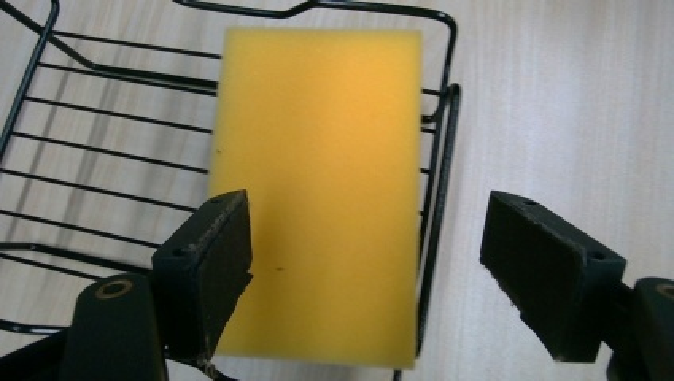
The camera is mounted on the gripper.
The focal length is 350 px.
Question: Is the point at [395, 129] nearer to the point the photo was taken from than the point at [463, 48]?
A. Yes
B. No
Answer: A

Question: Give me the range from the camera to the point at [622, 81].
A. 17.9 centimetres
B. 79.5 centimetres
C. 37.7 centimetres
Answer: A

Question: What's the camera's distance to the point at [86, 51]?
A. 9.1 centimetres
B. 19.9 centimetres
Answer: B

